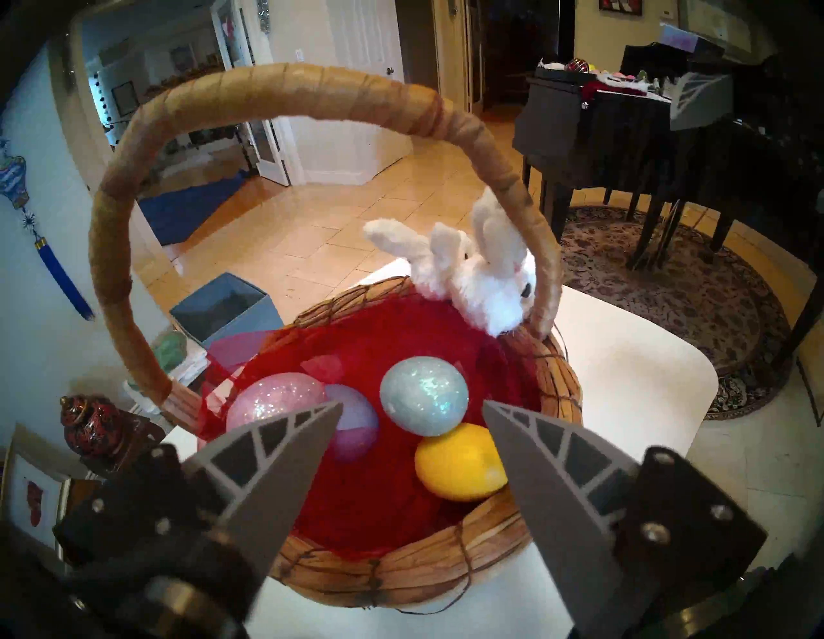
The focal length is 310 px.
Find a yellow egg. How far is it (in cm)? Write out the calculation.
Location: (459, 467)
Edges: (445, 433), (472, 500)
Size in pixels = √((472 - 445)² + (500 - 433)²) = 72 px
Real size ≈ 3.4 cm
Depth = focal length · real size / size in pixels = 310 · 3.4 / 72 = 14.6 cm
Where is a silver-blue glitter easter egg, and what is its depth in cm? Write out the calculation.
Location: (425, 393)
Edges: (381, 380), (466, 409)
Size in pixels = √((466 - 381)² + (409 - 380)²) = 90 px
Real size ≈ 4.4 cm
Depth = focal length · real size / size in pixels = 310 · 4.4 / 90 = 15.2 cm
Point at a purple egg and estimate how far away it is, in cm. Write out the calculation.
Location: (356, 435)
Edges: (349, 387), (357, 458)
Size in pixels = √((357 - 349)² + (458 - 387)²) = 71 px
Real size ≈ 4.0 cm
Depth = focal length · real size / size in pixels = 310 · 4.0 / 71 = 17.5 cm
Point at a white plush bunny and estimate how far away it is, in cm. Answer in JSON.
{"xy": [433, 256], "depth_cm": 20.9}
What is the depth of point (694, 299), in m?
1.425
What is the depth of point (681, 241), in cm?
178.9
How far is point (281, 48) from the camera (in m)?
2.250
